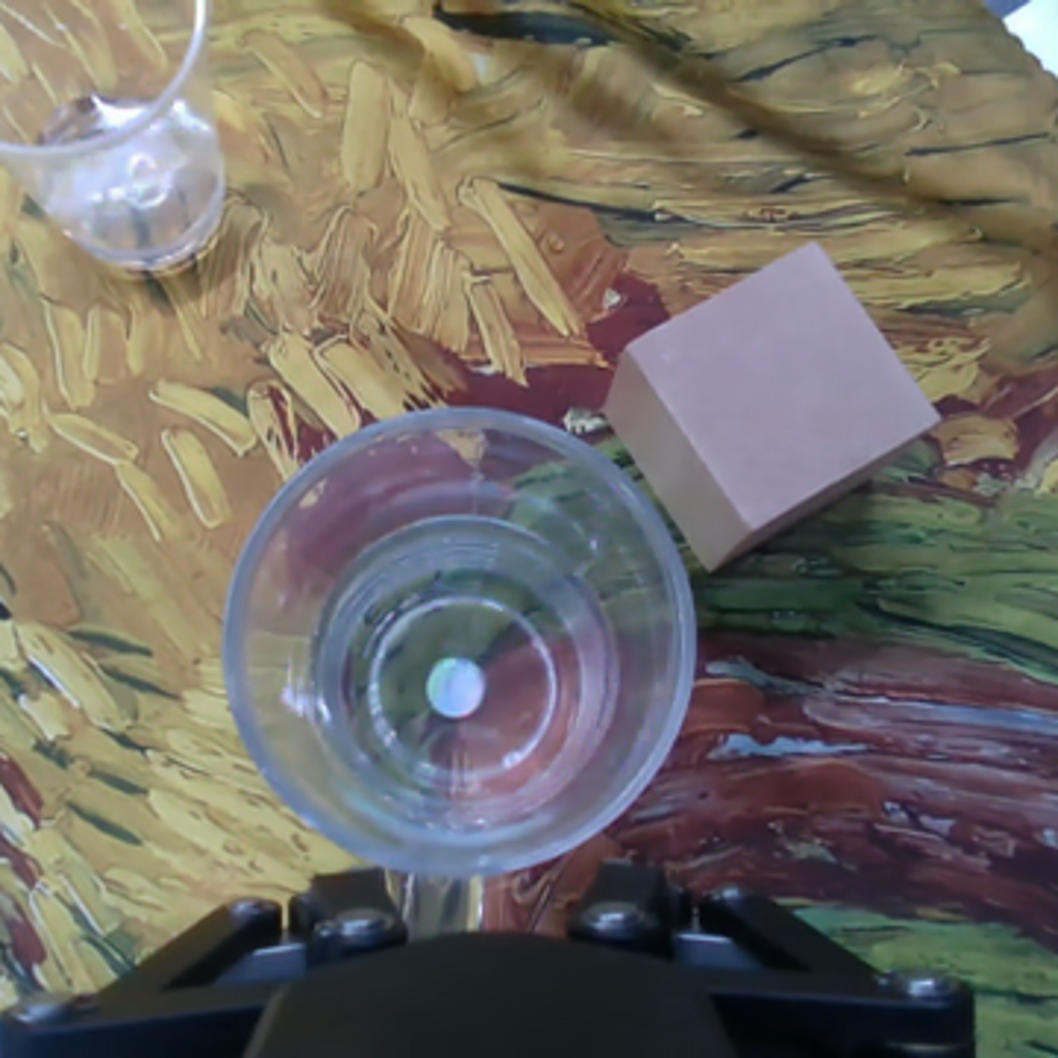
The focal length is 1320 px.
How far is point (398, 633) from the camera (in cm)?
35.3
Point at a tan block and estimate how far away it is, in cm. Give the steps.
Position in the image: (768, 401)
Edges: (700, 305), (826, 500)
Size in the image = √((826 - 700)² + (500 - 305)²) = 232 px
Real size ≈ 6.0 cm
Depth = focal length · real size / size in the image = 1320 · 6.0 / 232 = 34.1 cm
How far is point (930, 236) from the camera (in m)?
0.411
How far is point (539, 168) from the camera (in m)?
0.416
